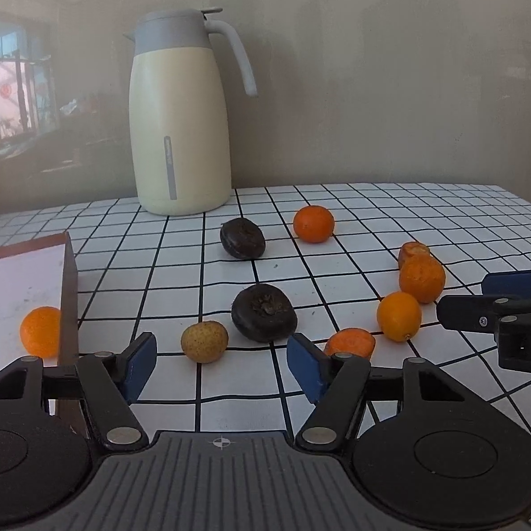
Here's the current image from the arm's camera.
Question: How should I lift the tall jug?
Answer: Hold it firmly by its handle and keep it upright.

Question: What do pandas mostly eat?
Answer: Bamboo

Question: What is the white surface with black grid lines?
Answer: A tabletop or table covering

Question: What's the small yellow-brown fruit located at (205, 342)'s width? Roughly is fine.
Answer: 0.03 meters

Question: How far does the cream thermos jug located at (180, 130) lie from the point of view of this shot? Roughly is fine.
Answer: 0.37 meters

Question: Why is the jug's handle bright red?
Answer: The jug's handle isn't red; it's grey.

